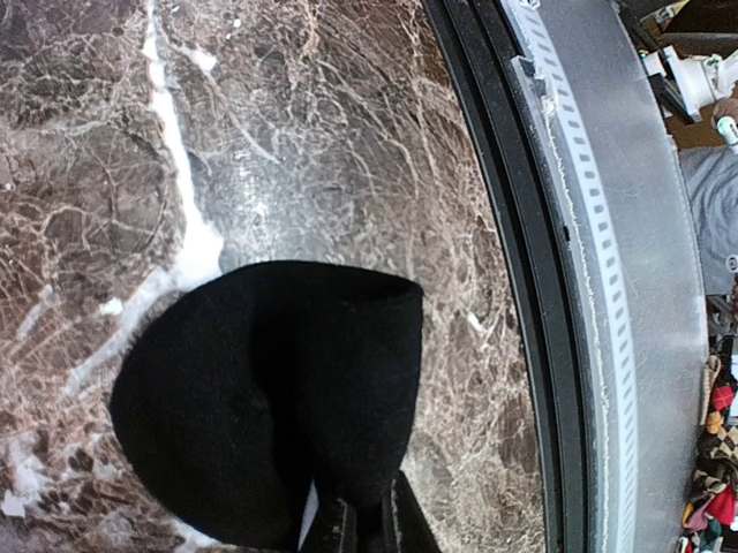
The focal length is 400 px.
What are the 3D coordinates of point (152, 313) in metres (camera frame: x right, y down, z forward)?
(-0.047, 0.008, 0.081)

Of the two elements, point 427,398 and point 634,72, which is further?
point 634,72

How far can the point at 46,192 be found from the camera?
6.9 centimetres

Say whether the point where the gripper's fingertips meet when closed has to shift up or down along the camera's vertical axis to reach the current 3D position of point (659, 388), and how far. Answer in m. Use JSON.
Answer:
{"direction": "down", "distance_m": 0.038}

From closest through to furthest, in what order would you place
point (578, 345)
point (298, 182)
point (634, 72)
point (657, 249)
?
point (298, 182) → point (578, 345) → point (657, 249) → point (634, 72)

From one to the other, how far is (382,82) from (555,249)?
0.371 ft

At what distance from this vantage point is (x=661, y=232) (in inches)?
11.83

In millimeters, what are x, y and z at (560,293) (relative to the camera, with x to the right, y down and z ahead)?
(97, 7, 174)

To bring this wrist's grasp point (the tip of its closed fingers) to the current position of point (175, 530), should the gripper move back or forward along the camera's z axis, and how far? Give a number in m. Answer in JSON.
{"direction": "back", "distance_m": 0.017}

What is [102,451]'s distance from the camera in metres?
0.07

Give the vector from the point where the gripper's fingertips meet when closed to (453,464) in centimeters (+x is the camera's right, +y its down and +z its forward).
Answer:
(3.0, 1.1, 3.2)

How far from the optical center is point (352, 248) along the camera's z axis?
0.368ft

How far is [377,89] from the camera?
4.95 inches

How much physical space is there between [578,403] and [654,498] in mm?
227

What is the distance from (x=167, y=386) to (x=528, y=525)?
16.6 centimetres

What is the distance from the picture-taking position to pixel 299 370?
0.08 metres

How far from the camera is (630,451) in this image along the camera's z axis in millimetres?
212

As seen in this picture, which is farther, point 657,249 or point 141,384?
point 657,249

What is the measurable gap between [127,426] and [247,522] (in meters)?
0.04

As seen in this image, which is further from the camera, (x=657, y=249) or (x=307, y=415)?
(x=657, y=249)

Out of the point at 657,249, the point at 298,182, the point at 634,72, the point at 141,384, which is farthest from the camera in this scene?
the point at 634,72

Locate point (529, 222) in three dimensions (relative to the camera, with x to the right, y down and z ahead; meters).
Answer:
(0.076, -0.025, 0.165)

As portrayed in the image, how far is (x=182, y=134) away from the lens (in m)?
0.09

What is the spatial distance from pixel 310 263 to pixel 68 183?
0.205ft

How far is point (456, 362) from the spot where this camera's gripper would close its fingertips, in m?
0.05

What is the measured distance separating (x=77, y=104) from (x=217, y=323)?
0.215ft

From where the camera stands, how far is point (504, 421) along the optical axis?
141 millimetres
